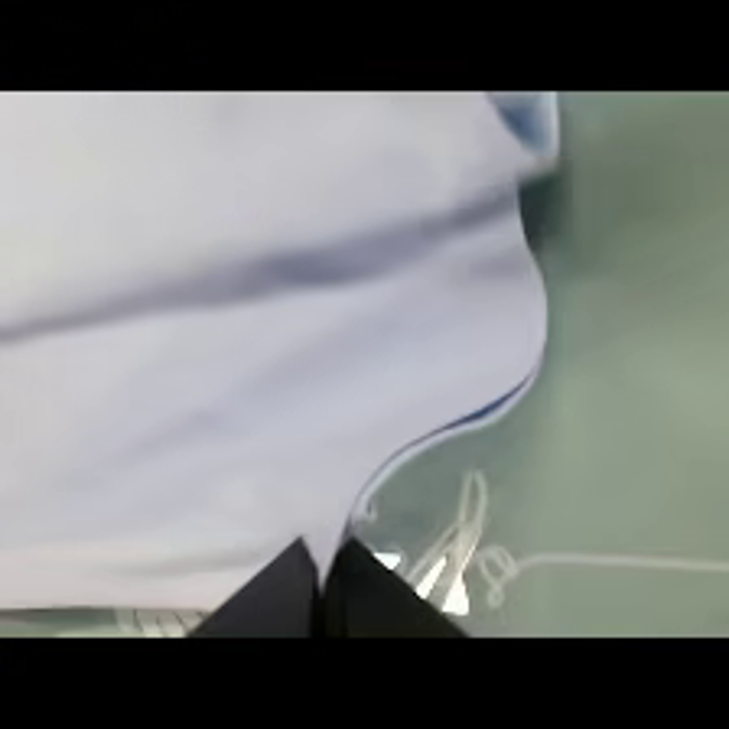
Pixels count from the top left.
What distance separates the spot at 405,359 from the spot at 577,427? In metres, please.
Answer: 0.054 m
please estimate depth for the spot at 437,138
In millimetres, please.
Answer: 191 mm
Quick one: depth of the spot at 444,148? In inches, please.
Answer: 7.5 in
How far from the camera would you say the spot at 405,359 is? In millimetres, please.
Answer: 226 mm
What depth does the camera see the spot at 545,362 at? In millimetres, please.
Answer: 199 mm
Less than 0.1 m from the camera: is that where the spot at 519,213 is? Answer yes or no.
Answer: no
